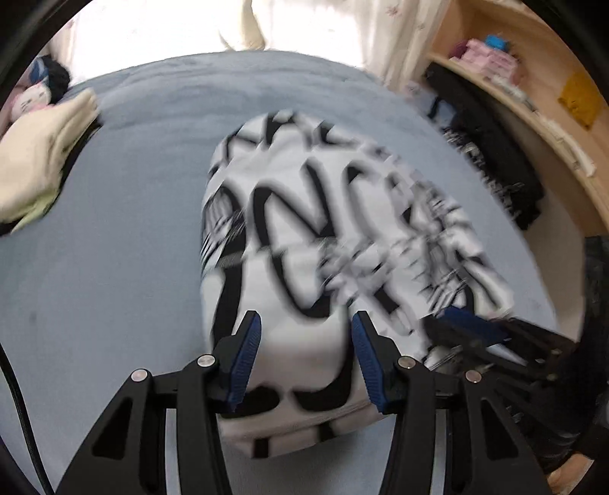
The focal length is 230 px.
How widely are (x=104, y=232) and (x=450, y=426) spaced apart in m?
0.31

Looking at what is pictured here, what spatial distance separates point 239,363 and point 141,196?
9.52 inches

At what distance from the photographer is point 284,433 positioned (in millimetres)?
106

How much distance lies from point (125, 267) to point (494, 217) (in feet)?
2.02

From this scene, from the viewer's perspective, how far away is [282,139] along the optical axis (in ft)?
0.70

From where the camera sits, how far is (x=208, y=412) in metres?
0.05

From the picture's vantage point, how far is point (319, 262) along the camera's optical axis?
0.16m

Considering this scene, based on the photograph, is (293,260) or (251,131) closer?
(293,260)

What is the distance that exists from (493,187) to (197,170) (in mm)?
905

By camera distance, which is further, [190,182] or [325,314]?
[190,182]

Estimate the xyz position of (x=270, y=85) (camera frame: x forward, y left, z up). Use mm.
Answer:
(442, 80, 416)

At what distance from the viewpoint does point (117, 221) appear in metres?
0.20

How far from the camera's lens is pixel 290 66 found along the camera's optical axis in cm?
57.2

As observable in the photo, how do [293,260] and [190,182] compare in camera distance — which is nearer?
[293,260]

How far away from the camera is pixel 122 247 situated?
0.18 meters

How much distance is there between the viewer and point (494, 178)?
644 mm

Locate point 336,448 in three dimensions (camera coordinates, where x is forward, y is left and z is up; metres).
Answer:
(0.136, -0.025, -0.146)
